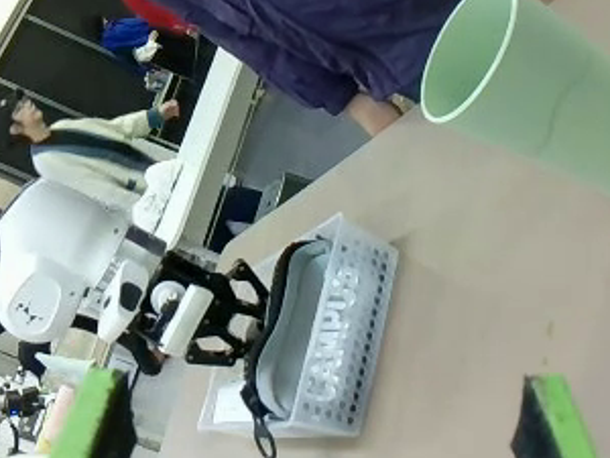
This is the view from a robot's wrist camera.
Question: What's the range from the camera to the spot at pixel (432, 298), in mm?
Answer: Its depth is about 647 mm.

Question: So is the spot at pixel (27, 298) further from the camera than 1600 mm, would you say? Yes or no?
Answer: no

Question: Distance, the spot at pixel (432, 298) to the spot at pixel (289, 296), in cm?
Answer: Close to 14.3 cm.

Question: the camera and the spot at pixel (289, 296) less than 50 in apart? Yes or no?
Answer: yes

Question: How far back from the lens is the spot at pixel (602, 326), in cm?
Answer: Depth: 43.7 cm.

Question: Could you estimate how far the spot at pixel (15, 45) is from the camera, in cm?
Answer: Depth: 531.1 cm.

